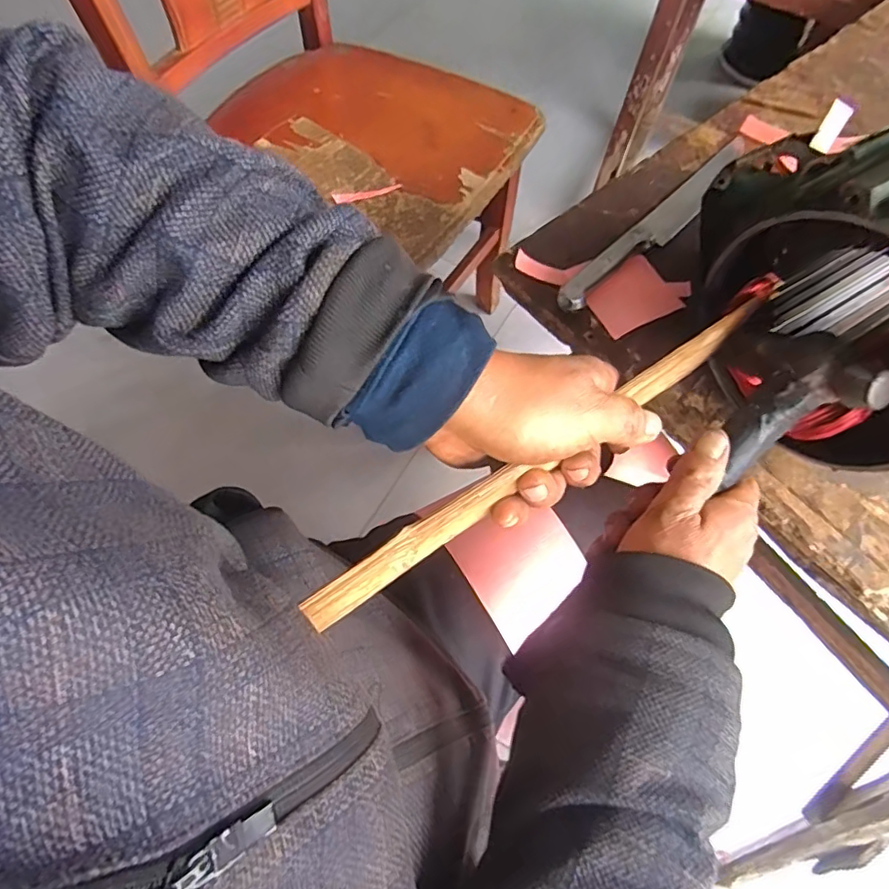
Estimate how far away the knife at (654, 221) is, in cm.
50.7
